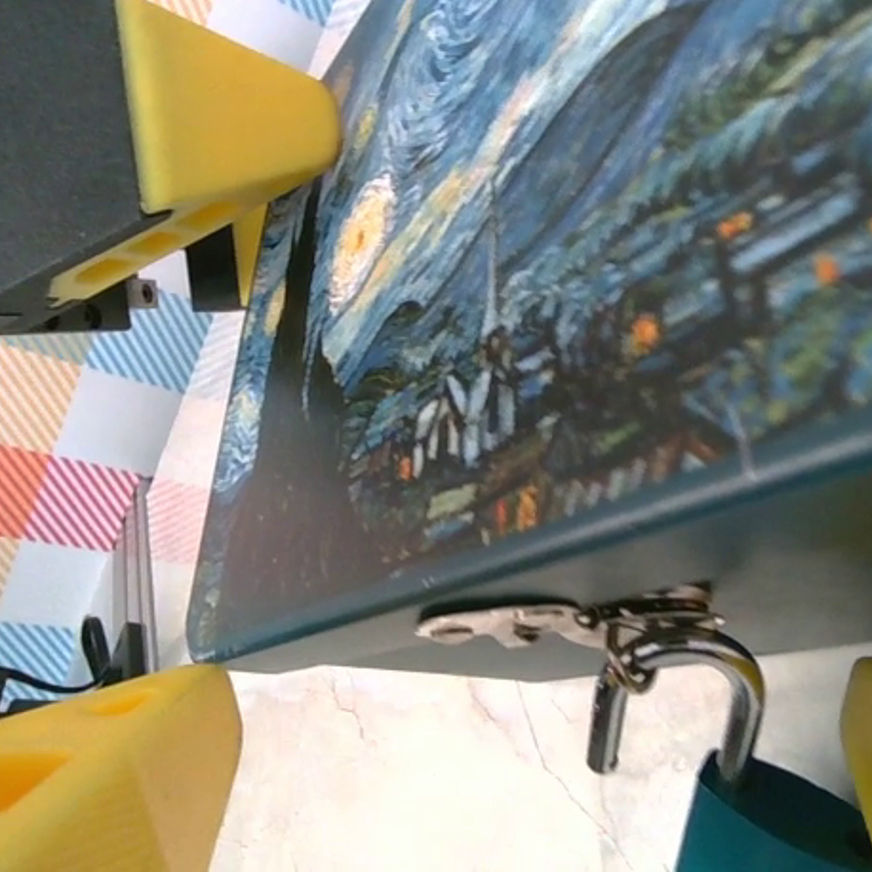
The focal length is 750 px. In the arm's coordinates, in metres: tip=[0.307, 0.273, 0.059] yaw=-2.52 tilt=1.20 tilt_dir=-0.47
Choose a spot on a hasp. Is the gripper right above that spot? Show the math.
Hasp: at (535, 625)
Going straight down, the gripper lands at: (773, 727)
Offset right in the picture ~ 0.014 m, ignoring height (the point only appears left of the landing spot because of the viewpoint)
Offset up in the picture ~ 0.005 m
Picture right, in the arm's axes = (cos(yaw), sin(yaw)) = (cos(-2.52), sin(-2.52)) = (-0.813, -0.582)
Picture up, in the arm's axes = (-sin(yaw), cos(yaw)) = (0.582, -0.813)
Move = offset right * picture right + offset up * picture up = 0.014 * (-0.813, -0.582) + 0.005 * (0.582, -0.813) = (-0.008, -0.012) m
Goal = tip + move = (0.307, 0.273) + (-0.008, -0.012) = (0.299, 0.261) m
Length of the move = sqrt((-0.008)**2 + (-0.012)**2) = 0.014 m
Lined up (within 0.02 m)? 0.014 < 0.02, so yes
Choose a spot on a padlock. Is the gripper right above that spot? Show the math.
Padlock: at (764, 831)
Going straight down, the gripper lands at: (773, 727)
Offset right in the picture ~ 0.013 m
Offset up in the picture ~ -0.014 m
Picture right, in the arm's axes = (cos(yaw), sin(yaw)) = (cos(-2.52), sin(-2.52)) = (-0.813, -0.582)
Picture up, in the arm's axes = (-sin(yaw), cos(yaw)) = (0.582, -0.813)
Move = offset right * picture right + offset up * picture up = 0.013 * (-0.813, -0.582) + (-0.014) * (0.582, -0.813) = (-0.019, 0.004) m
Goal = tip + move = (0.307, 0.273) + (-0.019, 0.004) = (0.288, 0.277) m
Length of the move = sqrt((-0.019)**2 + 0.004**2) = 0.019 m
Lined up (within 0.02 m)? 0.019 < 0.02, so yes
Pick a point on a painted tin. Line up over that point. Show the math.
Painted tin: at (726, 244)
Going straight down, the gripper lands at: (773, 727)
Offset right in the picture ~ 0.053 m, ignoring height (the point only appears left of the landing spot because of the viewpoint)
Offset up in the picture ~ 0.021 m
Picture right, in the arm's axes = (cos(yaw), sin(yaw)) = (cos(-2.52), sin(-2.52)) = (-0.813, -0.582)
Picture up, in the arm's axes = (-sin(yaw), cos(yaw)) = (0.582, -0.813)
Move = offset right * picture right + offset up * picture up = 0.053 * (-0.813, -0.582) + 0.021 * (0.582, -0.813) = (-0.031, -0.048) m
Goal = tip + move = (0.307, 0.273) + (-0.031, -0.048) = (0.276, 0.225) m
Length of the move = sqrt((-0.031)**2 + (-0.048)**2) = 0.057 m
Lined up already (within 0.02 m)? 0.057 >= 0.02, so no
